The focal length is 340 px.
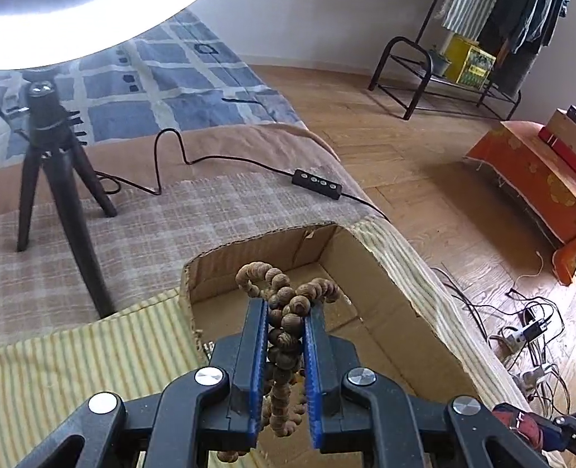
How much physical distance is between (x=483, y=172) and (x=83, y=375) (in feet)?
5.63

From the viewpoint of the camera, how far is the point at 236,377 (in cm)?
7.9

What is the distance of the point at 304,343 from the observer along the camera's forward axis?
0.349 feet

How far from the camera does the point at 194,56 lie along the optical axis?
0.75 metres

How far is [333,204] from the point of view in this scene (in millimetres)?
458

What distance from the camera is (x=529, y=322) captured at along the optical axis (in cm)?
88.1

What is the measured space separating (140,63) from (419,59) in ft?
5.63

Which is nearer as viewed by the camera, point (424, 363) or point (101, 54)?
point (424, 363)

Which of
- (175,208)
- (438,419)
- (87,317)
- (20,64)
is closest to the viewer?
(438,419)

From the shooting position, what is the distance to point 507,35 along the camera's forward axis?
149.7 cm

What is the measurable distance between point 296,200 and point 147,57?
550 mm

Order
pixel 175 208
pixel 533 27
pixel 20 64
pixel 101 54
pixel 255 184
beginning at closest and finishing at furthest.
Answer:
pixel 20 64 < pixel 175 208 < pixel 255 184 < pixel 101 54 < pixel 533 27

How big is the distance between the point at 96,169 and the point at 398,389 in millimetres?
421

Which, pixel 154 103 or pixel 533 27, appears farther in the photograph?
pixel 533 27

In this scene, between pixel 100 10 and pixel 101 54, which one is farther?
pixel 101 54

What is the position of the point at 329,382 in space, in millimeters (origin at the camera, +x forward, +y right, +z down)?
(77, 10, 36)

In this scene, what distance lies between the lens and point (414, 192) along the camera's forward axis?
118.8cm

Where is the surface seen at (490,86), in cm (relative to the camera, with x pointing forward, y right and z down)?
(193.7, 142.7, -101.3)

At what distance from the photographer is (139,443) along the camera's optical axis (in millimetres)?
63

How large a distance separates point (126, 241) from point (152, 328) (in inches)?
4.06

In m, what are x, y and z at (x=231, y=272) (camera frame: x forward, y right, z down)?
(0.303, -0.051, 0.034)

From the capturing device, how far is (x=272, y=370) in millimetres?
115

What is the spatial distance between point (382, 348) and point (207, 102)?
1.641 feet
